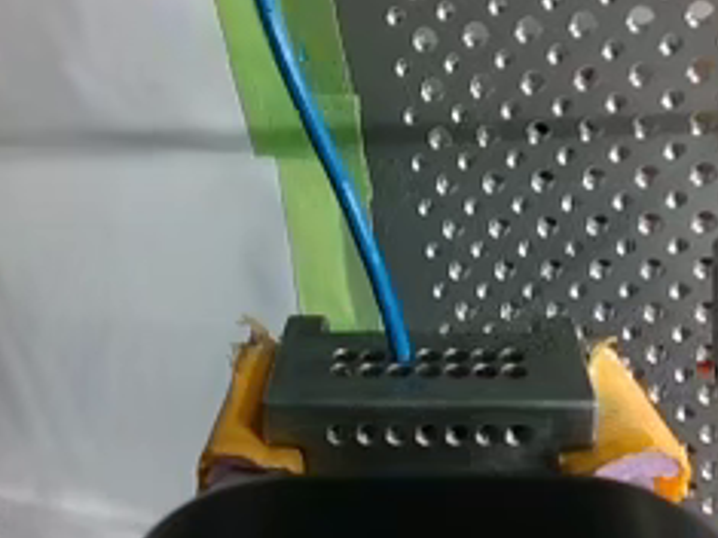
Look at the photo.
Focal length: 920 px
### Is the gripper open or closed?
It can't be told for certain, but its padded sides are apart with a dark block between them.

### How much more distant from the viewpoint is pixel (x=227, y=200) than pixel (x=441, y=16) (centimeters)?
7.3

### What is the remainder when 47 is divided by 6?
The remainder is 5.

### So how far away from us is the dark grey connector seen at (x=429, y=377) in this picture (centimeters)?
12.5

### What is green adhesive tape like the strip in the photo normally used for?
Sticking or masking things

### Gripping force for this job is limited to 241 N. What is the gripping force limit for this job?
The gripping force limit is 241 N.

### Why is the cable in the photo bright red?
The cable isn't red; it is blue.

### How far is pixel (x=362, y=371) from where the picture was taken (centimeters)?
12.6

### Estimate depth: pixel (x=349, y=417). Give it in centimeters.
12.0

